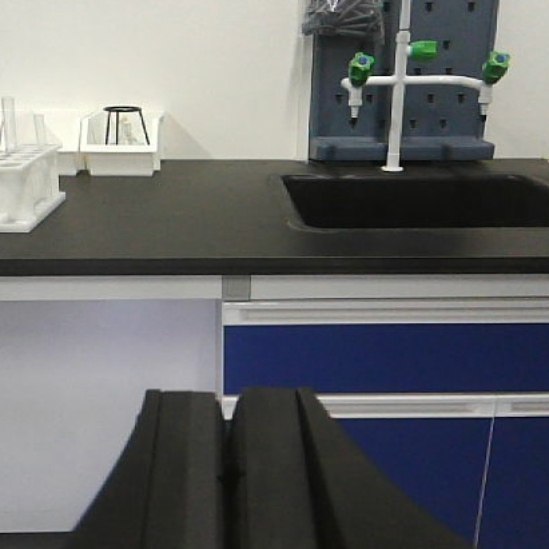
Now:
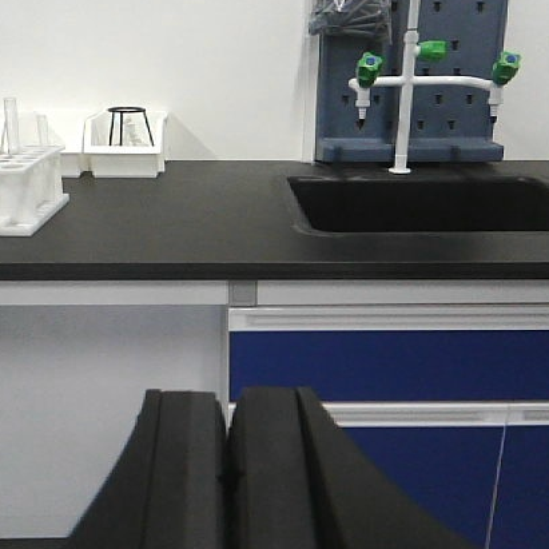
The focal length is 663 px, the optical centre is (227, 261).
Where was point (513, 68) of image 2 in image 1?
[502, 68]
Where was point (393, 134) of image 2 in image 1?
[385, 133]
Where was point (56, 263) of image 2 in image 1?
[54, 259]
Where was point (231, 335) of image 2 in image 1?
[226, 329]
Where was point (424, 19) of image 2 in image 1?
[415, 19]
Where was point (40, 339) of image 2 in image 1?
[38, 336]
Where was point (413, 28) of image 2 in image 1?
[405, 28]
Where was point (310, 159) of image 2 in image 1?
[304, 158]
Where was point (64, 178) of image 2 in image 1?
[61, 176]
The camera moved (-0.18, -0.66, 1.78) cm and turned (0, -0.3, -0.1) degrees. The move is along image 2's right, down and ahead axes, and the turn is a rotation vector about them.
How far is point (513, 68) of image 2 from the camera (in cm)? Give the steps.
Match in image 1: (502, 68)
Lens distortion: small
With the camera's turn undone = (502, 68) rotated by (0, 0.3, 0.1) degrees = (506, 68)
Disparity in x = 506 - 513 = -7 px, too small to triangulate
Depth: about 114.7 cm
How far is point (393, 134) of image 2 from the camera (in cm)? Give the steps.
Match in image 1: (385, 133)
Lens distortion: small
With the camera's turn undone = (385, 133) rotated by (0, 0.3, 0.1) degrees = (389, 133)
Disparity in x = 389 - 393 = -4 px, too small to triangulate
Depth: about 151.5 cm
